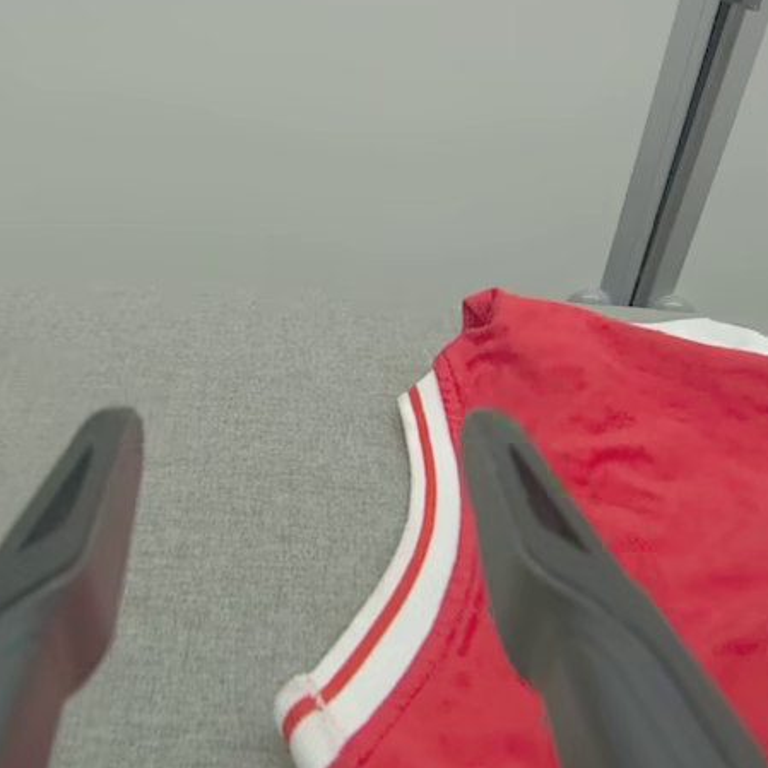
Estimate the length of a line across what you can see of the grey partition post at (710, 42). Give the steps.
True span: about 6.5 cm
Endpoints: (671, 31), (753, 56)
Span in the image = sqrt((753 - 671)^2 + (56 - 31)^2) = 86 px
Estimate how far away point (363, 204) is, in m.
0.67
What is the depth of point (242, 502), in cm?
25.2
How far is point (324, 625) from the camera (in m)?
0.21
